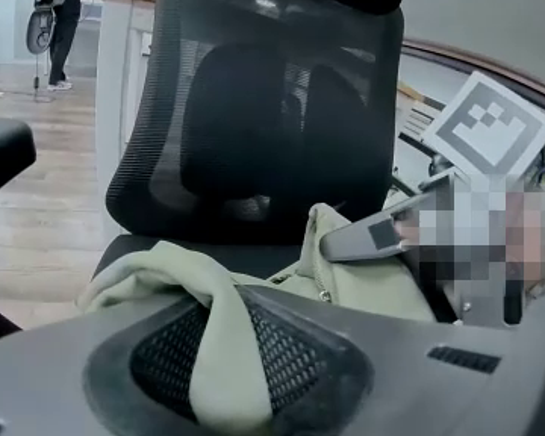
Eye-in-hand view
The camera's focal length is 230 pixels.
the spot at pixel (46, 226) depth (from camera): 598 mm.
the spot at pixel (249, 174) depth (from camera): 325 mm.
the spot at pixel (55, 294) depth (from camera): 484 mm.
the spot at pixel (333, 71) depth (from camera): 336 mm.
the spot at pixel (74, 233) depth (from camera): 645 mm.
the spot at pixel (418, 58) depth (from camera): 768 mm.
